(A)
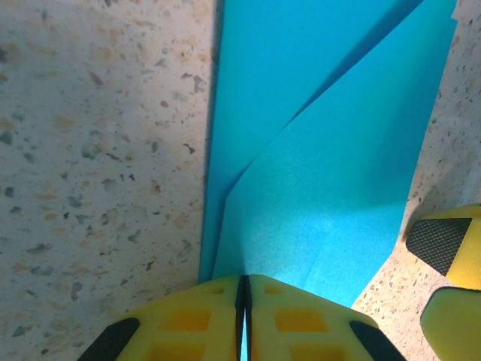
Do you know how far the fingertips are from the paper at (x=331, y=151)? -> It measures 5.2 cm.
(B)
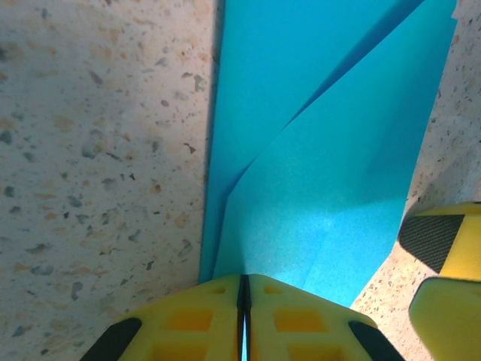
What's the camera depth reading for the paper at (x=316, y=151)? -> Maybe 9.1 cm.
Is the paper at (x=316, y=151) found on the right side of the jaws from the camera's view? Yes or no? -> Yes.
